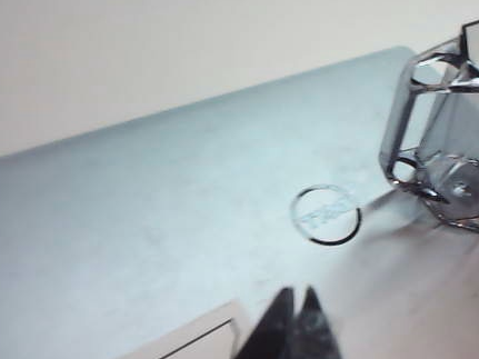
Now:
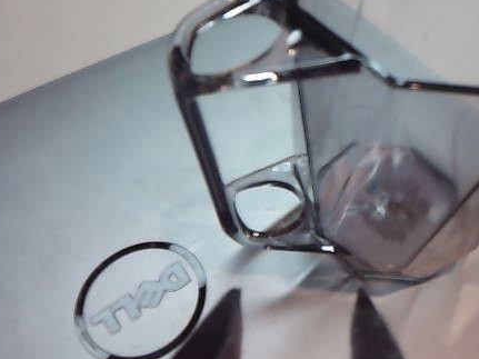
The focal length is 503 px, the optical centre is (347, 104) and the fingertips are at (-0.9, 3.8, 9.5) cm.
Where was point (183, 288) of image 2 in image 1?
[349, 212]
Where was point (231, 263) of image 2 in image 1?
[372, 205]
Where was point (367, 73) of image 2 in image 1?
out of view
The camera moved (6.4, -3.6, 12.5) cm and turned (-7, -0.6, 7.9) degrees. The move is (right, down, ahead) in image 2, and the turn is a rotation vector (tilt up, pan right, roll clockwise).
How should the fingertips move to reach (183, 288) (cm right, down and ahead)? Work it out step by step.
Same point in image 1: (349, 212)
Lens distortion: small
With the camera's turn undone = (349, 212) rotated by (7, 0.6, -7.9) degrees = (365, 148)
Parallax in x = 365 - 183 = 182 px
Pixels from centre = 365 - 347 = 18 px
Depth = (focal length × move right - pixels from centre × move ahead) / parallax = (503 × 6.4 - 18 × 12.5) / 182 = (3219.2 - 225) / 182 = 2994.2 / 182 = 16.5 cm
Right of the camera = (x - centre x) × depth / focal length = (183 - 347) × 16.5 / 503 = -5.4 cm
Down from the camera = (y - centre y) × depth / focal length = (288 - 104) × 16.5 / 503 = 6.0 cm
Offset = (right, down, depth) - fingertips = (-5.4, 6.0, 16.5) - (-0.9, 3.8, 9.5) = (-4.5, 2.2, 7.0) cm
Between the fingers? no
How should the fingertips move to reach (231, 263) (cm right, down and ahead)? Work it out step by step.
Same point in image 1: (372, 205)
Lens distortion: small
With the camera's turn undone = (372, 205) rotated by (7, 0.6, -7.9) degrees = (386, 138)
Parallax in x = 386 - 231 = 155 px
Pixels from centre = 386 - 347 = 39 px
Depth = (focal length × move right - pixels from centre × move ahead) / parallax = (503 × 6.4 - 39 × 12.5) / 155 = (3219.2 - 487.5) / 155 = 2731.7 / 155 = 17.6 cm
Right of the camera = (x - centre x) × depth / focal length = (231 - 347) × 17.6 / 503 = -4.1 cm
Down from the camera = (y - centre y) × depth / focal length = (263 - 104) × 17.6 / 503 = 5.6 cm
Offset = (right, down, depth) - fingertips = (-4.1, 5.6, 17.6) - (-0.9, 3.8, 9.5) = (-3.2, 1.8, 8.1) cm
Between the fingers? no
